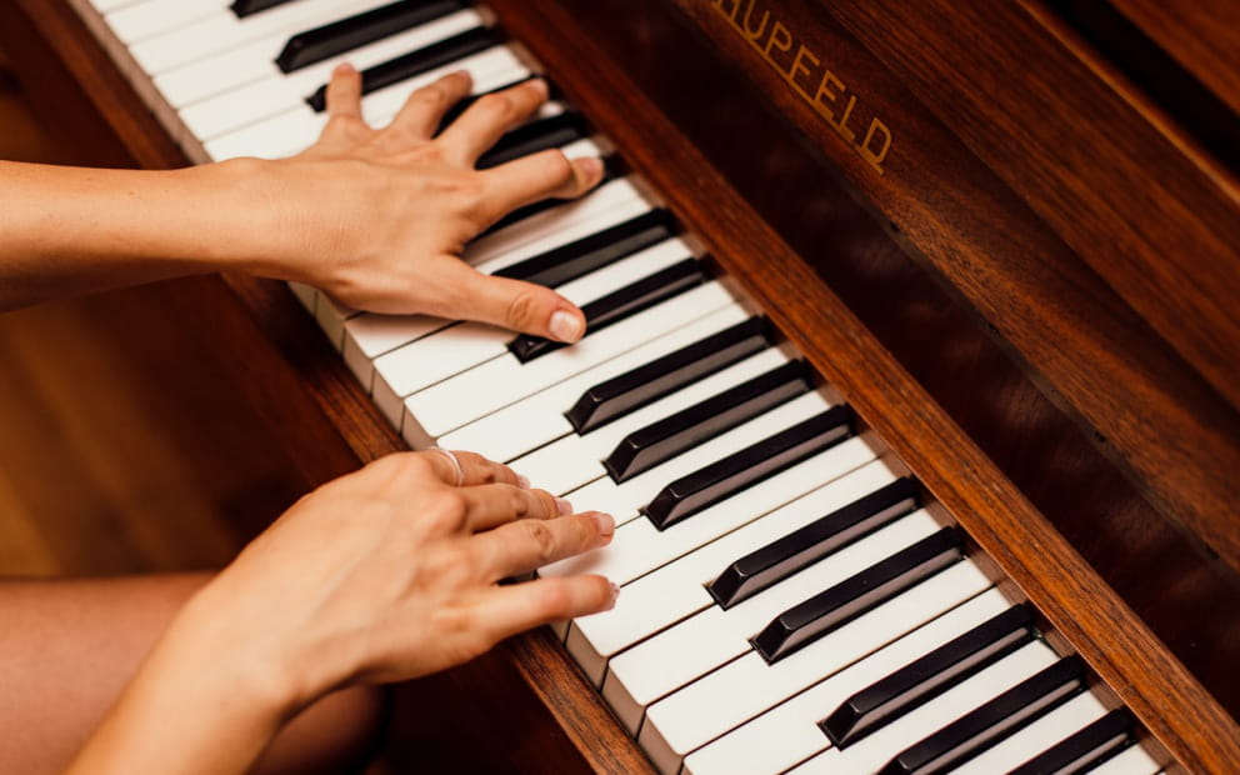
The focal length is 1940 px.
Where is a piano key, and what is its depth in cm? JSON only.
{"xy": [744, 619], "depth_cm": 75.5}
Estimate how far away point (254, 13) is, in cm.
89.1
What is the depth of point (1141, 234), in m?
0.695
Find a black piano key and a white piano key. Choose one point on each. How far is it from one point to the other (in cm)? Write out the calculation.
Black piano key: pixel (811, 541), depth: about 77.1 cm
White piano key: pixel (548, 368), depth: about 80.9 cm
Difference across the image: about 12.7 cm
Depth difference = 80.9 - 77.1 = 3.8 cm
Total distance = sqrt(difference across the image^2 + depth difference^2) = sqrt(12.7^2 + 3.8^2) = 13.3 cm
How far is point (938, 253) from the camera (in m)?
0.764
